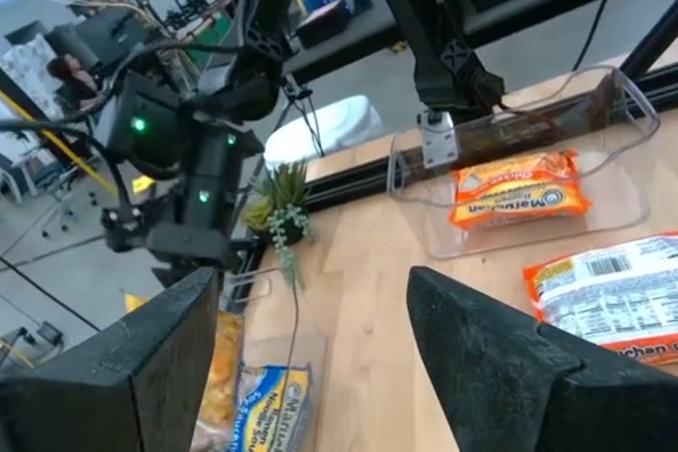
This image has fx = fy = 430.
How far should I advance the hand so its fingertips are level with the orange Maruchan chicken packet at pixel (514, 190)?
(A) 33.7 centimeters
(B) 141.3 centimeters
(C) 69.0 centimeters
(A)
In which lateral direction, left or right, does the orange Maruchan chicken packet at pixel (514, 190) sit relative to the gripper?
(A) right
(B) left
(A)
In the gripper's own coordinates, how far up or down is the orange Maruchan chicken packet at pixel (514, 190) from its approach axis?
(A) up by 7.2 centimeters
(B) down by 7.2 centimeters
(B)
